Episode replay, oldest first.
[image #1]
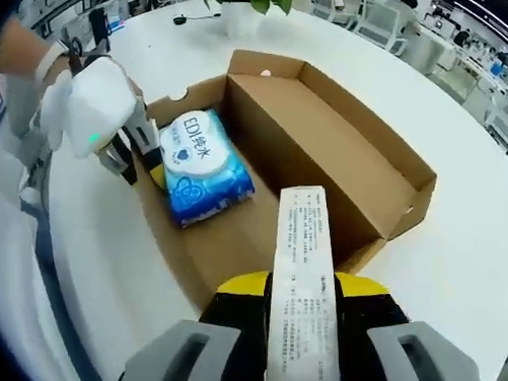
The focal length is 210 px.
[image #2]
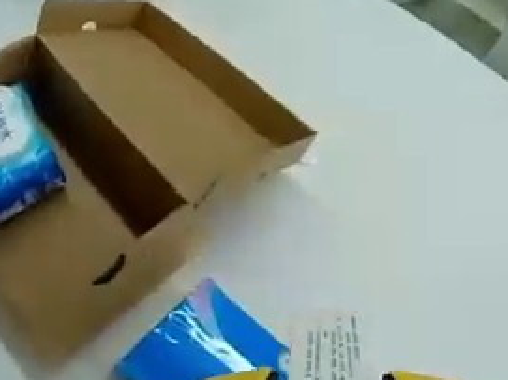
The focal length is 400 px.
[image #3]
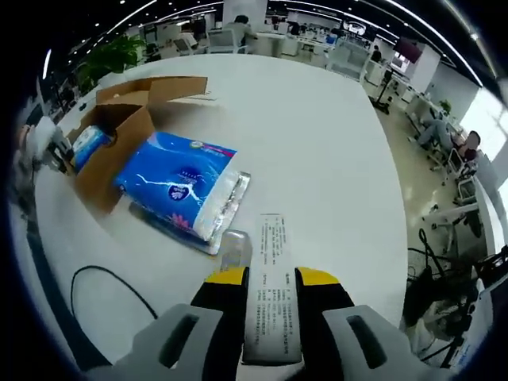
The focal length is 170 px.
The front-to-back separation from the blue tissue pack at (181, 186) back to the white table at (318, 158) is 127 mm.
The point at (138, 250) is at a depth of 162 mm.
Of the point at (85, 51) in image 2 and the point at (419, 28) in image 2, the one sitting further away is the point at (419, 28) in image 2.
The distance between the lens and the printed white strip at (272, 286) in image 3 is 81 mm.
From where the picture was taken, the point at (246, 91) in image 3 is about 383 mm away.
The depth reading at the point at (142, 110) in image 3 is 175 mm.
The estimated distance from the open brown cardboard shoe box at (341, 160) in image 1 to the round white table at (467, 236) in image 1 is 303 mm.
